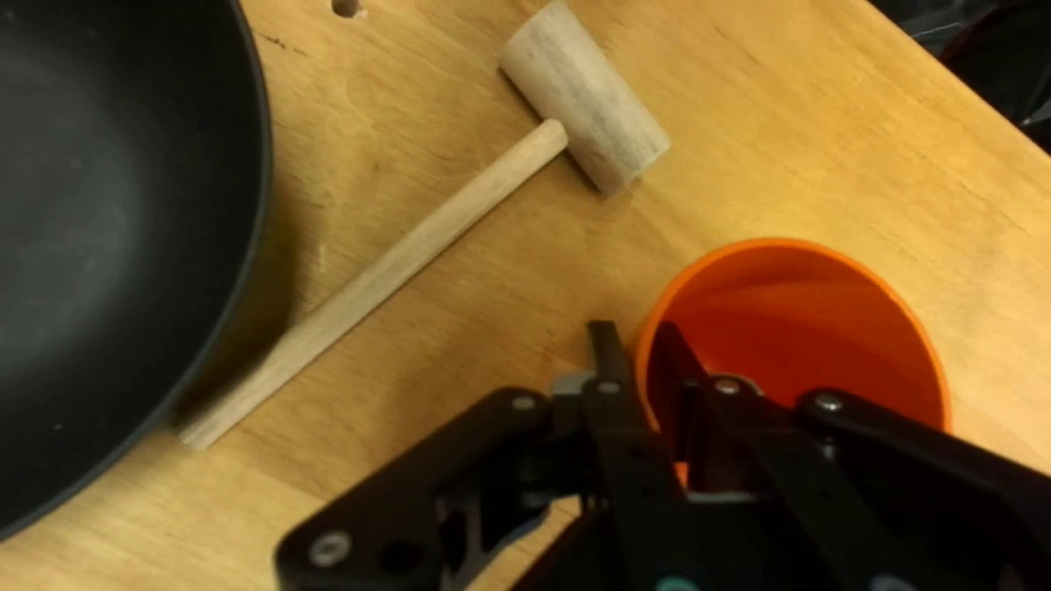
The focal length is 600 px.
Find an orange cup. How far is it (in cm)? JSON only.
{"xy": [790, 318], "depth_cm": 19.5}
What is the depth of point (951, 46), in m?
0.813
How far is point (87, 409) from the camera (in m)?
0.147
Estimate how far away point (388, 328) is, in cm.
19.7
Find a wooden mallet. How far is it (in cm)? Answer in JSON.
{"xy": [600, 124], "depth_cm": 20.0}
